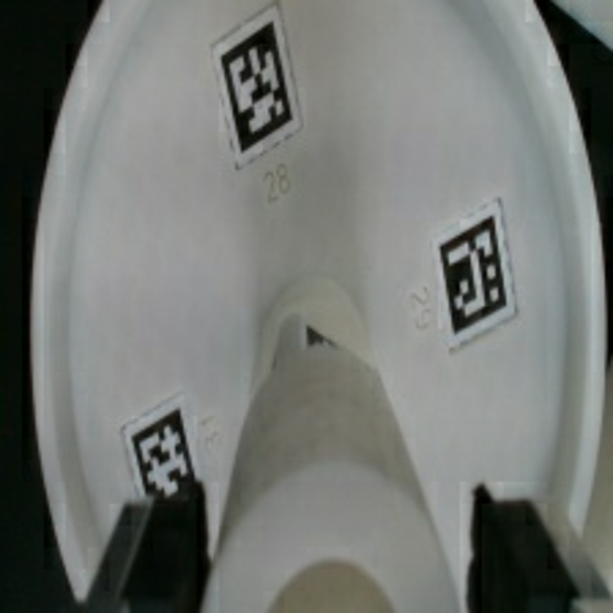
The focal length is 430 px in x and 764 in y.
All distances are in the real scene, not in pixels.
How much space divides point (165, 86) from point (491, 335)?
5.08 inches

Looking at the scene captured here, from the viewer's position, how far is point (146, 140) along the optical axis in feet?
0.511

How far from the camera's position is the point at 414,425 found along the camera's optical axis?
16.5 centimetres

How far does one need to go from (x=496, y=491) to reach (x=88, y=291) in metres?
0.160

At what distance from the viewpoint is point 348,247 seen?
6.27 inches

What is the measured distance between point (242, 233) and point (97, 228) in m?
0.053

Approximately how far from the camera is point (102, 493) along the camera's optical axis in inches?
6.69

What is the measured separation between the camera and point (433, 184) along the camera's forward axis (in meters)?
0.157

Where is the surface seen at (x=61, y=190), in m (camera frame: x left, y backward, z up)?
(0.085, -0.147, 0.021)

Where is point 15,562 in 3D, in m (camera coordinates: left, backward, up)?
(0.121, -0.177, -0.060)

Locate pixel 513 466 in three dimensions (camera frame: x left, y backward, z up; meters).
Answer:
(-0.077, -0.166, -0.035)

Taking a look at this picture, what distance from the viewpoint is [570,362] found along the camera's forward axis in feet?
0.521

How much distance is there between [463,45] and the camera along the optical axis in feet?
0.495

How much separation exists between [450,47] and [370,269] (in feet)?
0.168

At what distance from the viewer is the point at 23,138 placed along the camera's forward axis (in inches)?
6.27

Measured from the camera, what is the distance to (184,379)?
0.541 ft

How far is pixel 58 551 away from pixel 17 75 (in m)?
0.106

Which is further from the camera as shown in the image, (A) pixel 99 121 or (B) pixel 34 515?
(B) pixel 34 515

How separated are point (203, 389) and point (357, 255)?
0.213 feet

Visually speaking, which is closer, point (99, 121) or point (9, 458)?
point (99, 121)
